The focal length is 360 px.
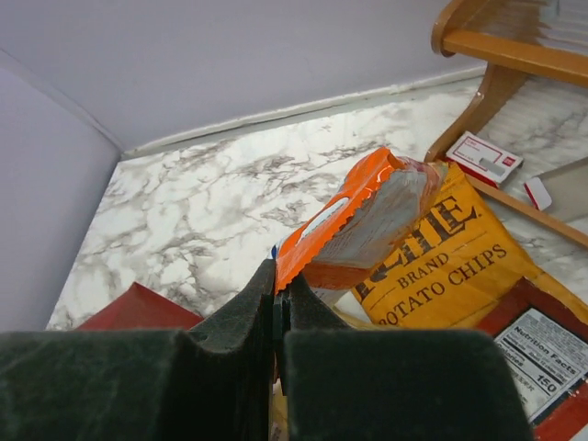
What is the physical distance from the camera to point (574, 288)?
0.31 m

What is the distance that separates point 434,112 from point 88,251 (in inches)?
24.67

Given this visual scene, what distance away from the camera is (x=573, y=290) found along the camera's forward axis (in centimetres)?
31.4

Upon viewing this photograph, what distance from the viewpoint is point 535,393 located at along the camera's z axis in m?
0.24

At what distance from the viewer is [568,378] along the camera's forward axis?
0.788 ft

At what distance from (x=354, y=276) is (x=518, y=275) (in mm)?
228

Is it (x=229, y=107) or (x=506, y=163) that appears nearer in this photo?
(x=506, y=163)

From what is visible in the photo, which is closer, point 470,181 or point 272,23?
point 470,181

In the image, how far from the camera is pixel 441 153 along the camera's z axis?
0.40 meters

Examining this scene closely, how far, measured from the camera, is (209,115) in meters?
0.66

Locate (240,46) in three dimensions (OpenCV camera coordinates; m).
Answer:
(-0.080, -0.253, 0.517)

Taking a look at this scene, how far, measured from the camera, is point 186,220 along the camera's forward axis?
583mm

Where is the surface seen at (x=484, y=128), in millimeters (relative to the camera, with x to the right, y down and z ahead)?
(221, -110, 420)

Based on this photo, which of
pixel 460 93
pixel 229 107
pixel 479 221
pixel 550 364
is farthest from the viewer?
pixel 229 107

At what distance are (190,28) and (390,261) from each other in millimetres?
419

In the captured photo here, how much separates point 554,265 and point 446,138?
166mm

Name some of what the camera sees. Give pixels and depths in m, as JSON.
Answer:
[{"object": "Kettle chip bag", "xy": [441, 266], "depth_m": 0.335}, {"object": "orange packet", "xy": [358, 221], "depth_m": 0.121}]

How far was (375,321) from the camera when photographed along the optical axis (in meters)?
0.35
